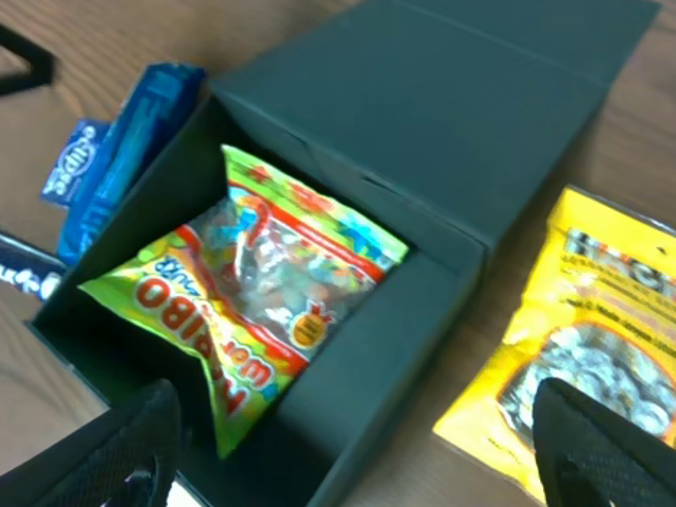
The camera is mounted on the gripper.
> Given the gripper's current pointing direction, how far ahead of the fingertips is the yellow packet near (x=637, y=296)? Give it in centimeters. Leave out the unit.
14.9
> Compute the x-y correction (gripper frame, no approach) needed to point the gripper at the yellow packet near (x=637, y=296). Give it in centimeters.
right: 15.6, down: 6.0
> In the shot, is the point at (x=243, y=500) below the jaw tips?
yes
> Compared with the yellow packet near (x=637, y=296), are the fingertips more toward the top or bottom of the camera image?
bottom
